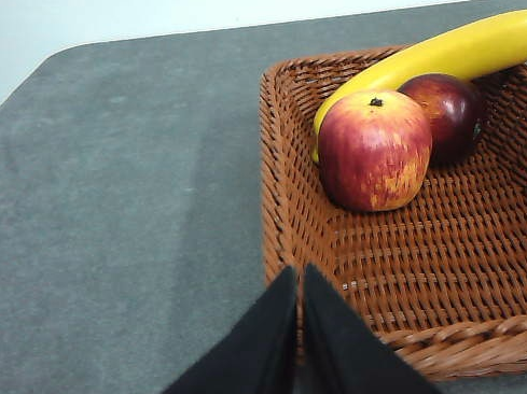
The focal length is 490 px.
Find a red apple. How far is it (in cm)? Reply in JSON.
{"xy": [374, 134], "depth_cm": 27.5}
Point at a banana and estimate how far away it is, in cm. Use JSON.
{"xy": [499, 42], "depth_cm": 33.6}
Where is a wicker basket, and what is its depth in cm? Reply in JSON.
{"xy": [503, 271], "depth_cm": 26.4}
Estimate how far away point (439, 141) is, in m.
0.320
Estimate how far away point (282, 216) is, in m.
0.231
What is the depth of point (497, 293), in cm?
25.2
